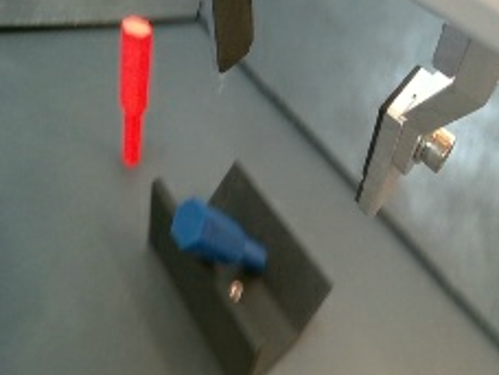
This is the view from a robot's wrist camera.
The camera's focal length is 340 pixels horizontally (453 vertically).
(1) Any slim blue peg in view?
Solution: Yes
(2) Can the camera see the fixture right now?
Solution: Yes
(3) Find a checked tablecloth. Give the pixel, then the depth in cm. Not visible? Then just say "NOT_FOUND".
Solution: NOT_FOUND
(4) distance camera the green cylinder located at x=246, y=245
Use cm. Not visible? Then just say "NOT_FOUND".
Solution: NOT_FOUND
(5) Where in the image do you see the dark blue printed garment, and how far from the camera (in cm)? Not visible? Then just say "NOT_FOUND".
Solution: NOT_FOUND
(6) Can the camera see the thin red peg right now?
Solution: Yes
